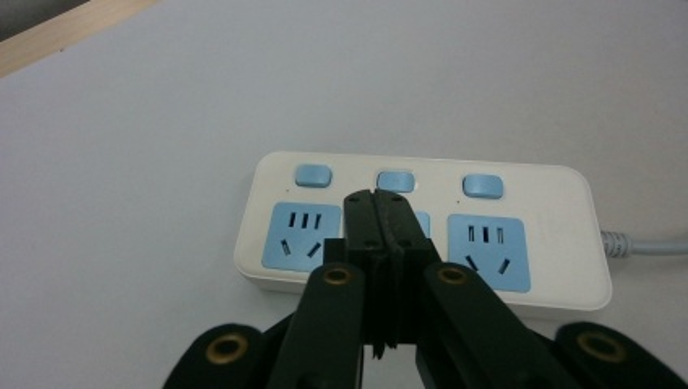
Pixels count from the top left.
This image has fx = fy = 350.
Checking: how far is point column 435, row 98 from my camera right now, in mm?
About 240 millimetres

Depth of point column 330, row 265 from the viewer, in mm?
About 76 millimetres

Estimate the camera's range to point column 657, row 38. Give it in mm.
About 250 millimetres

